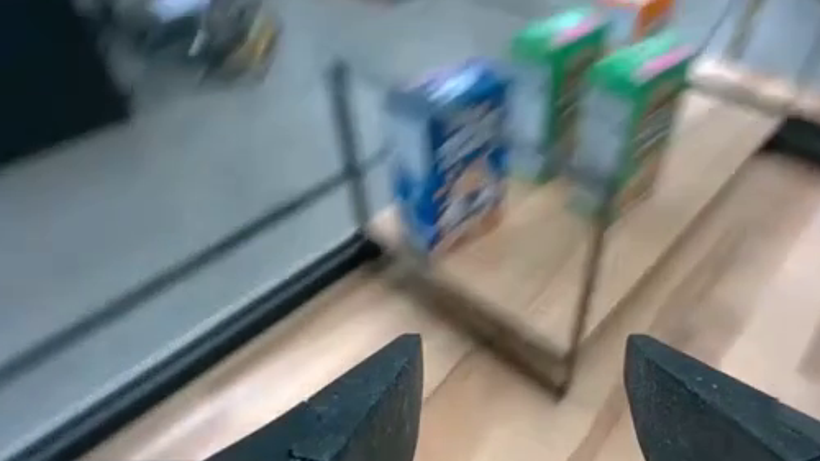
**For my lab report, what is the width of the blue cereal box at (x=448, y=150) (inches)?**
3.2

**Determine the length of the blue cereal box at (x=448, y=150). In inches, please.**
4.7

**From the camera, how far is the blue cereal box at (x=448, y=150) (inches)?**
13.2

